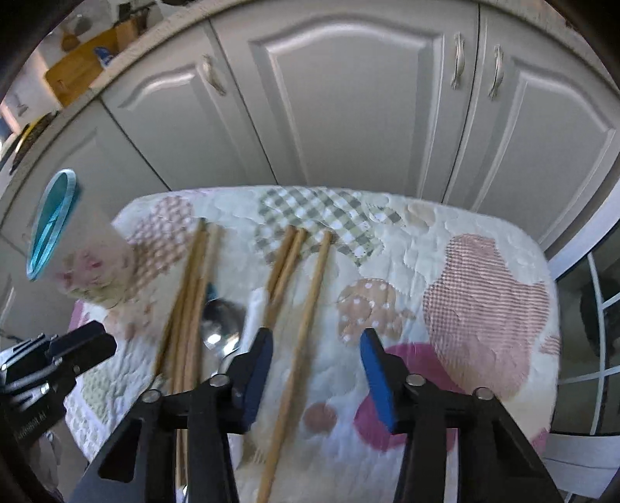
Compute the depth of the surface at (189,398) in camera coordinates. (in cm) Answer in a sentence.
Relative to the camera, the surface at (189,398) sits at a depth of 7.1 centimeters.
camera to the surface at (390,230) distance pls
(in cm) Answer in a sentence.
Seen from the camera, the surface at (390,230) lies at a depth of 18.0 centimeters.
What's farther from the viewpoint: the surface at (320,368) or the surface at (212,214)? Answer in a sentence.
Of the surface at (320,368) and the surface at (212,214), the more distant from the viewpoint is the surface at (212,214).
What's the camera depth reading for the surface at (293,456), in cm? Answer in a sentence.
The z-distance from the camera to the surface at (293,456) is 12.5 centimeters.
